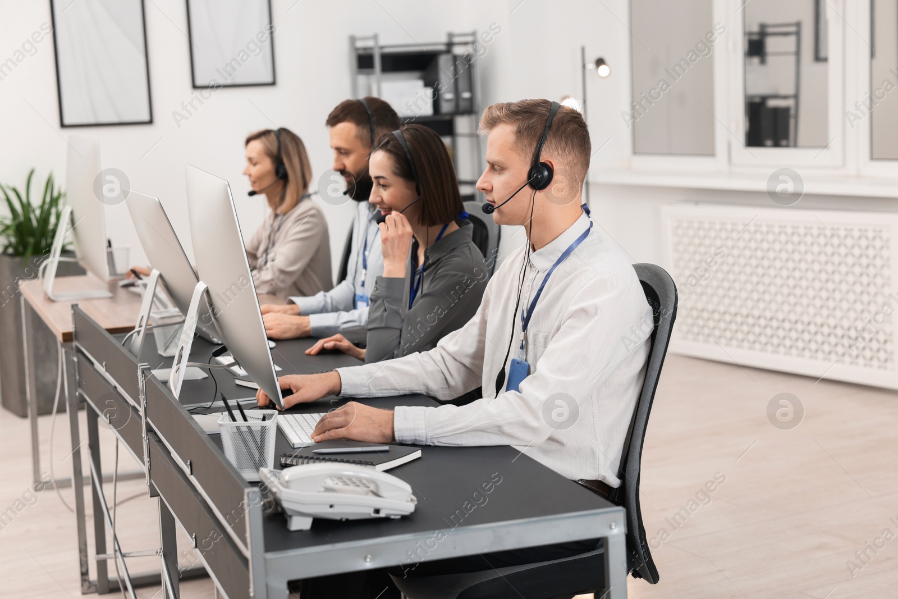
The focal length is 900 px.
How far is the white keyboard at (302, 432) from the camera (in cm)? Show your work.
Edges: (277, 417), (321, 417)
Actual size parallel to the image plane ~ 7.6 cm
Size in the image = 321 - 277 = 44 px
Depth = focal length * actual size / size in the image = 900 * 7.6 / 44 = 155.5 cm
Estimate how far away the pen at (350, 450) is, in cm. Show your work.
Edges: (312, 450), (389, 447)
Actual size parallel to the image plane ~ 12.2 cm
Size in the image = sqrt((389 - 312)**2 + (450 - 447)**2) = 77 px
Depth = focal length * actual size / size in the image = 900 * 12.2 / 77 = 142.6 cm
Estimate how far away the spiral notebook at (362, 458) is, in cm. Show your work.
Edges: (280, 454), (417, 459)
Actual size parallel to the image plane ~ 20.9 cm
Size in the image = sqrt((417 - 280)**2 + (459 - 454)**2) = 137 px
Depth = focal length * actual size / size in the image = 900 * 20.9 / 137 = 137.3 cm
